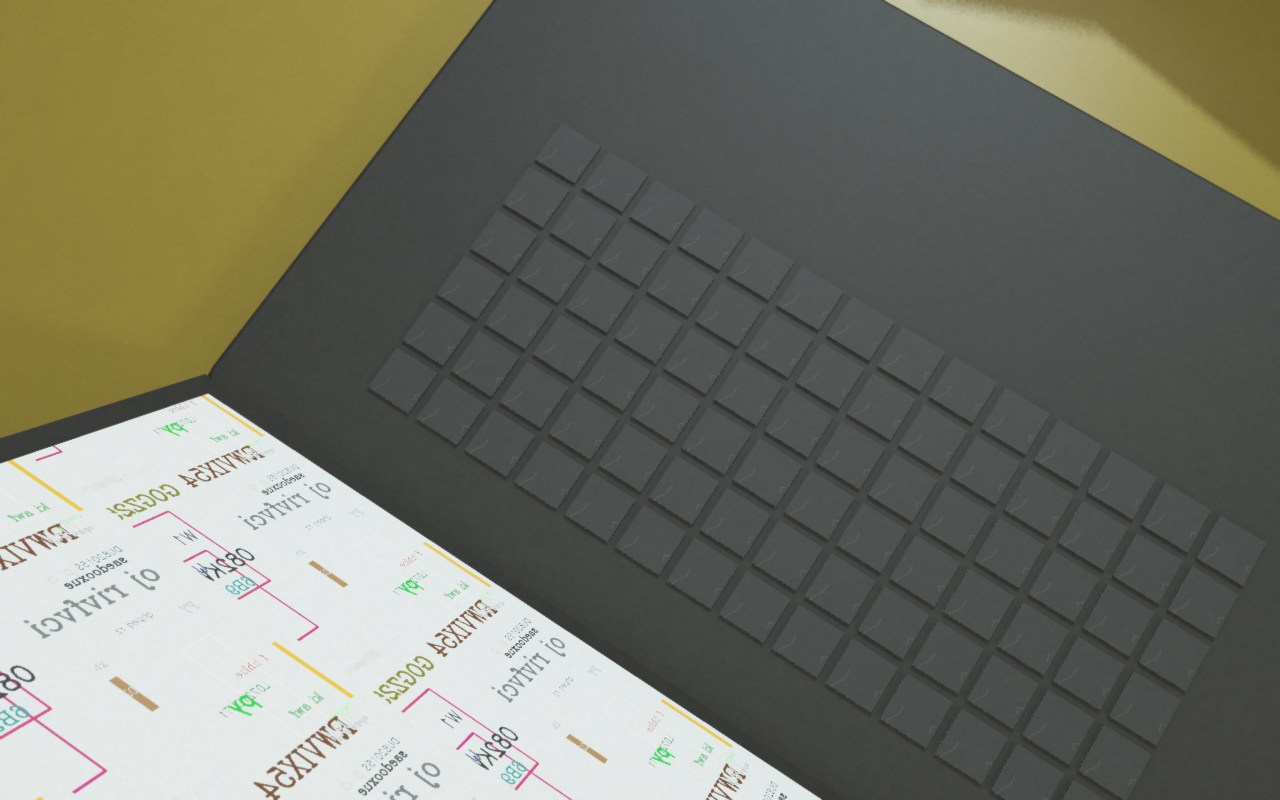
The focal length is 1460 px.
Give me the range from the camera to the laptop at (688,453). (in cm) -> 46.3
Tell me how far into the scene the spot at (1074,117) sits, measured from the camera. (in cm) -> 49.4
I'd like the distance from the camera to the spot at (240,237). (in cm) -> 49.7
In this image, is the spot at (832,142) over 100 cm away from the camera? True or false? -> false
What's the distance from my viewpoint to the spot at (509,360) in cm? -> 47.1
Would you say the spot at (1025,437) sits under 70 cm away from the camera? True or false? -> true
